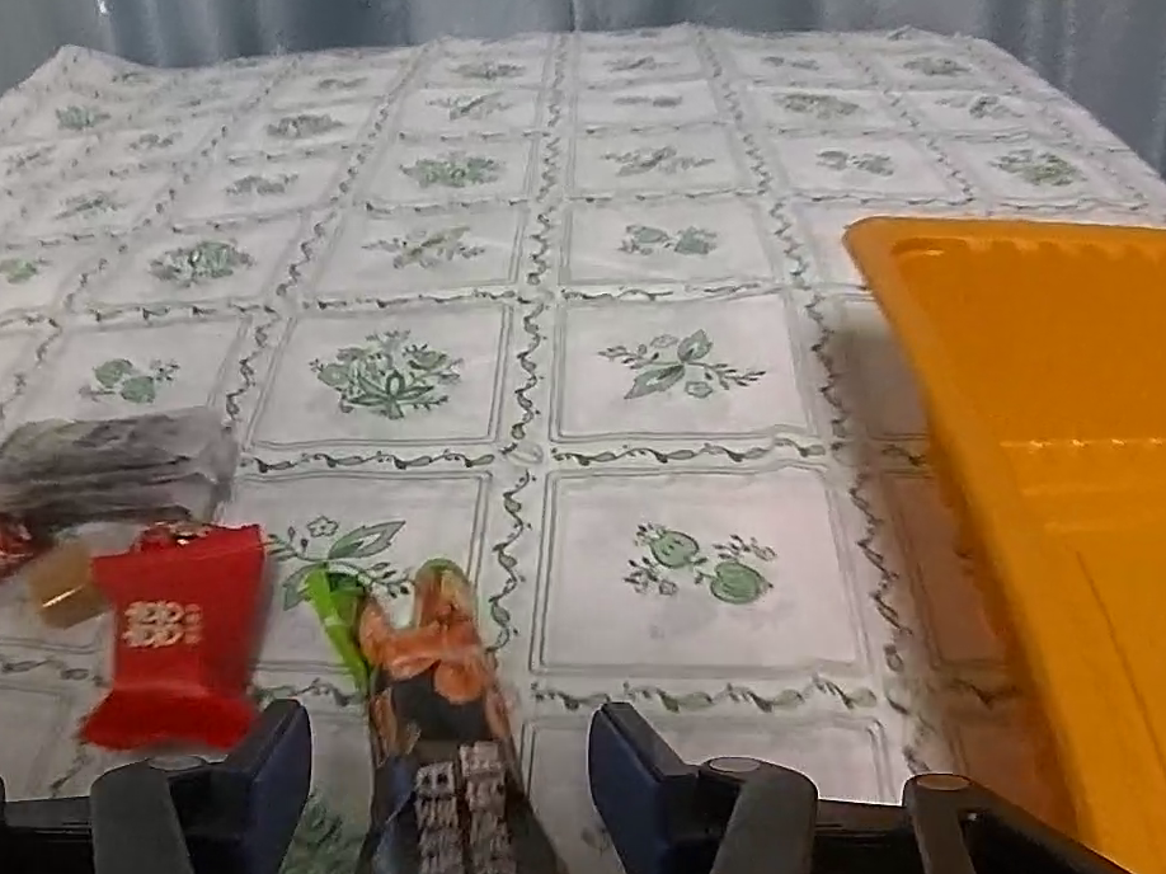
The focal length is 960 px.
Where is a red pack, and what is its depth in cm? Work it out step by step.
Position in the image: (184, 588)
Endpoints: (112, 634), (256, 643)
Size in pixels = √((256 − 112)² + (643 − 634)²) = 144 px
Actual size ≈ 3.6 cm
Depth = focal length × actual size ÷ size in pixels = 960 × 3.6 ÷ 144 = 24.0 cm
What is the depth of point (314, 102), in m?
0.568
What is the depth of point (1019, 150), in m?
0.410
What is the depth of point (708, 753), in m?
0.202
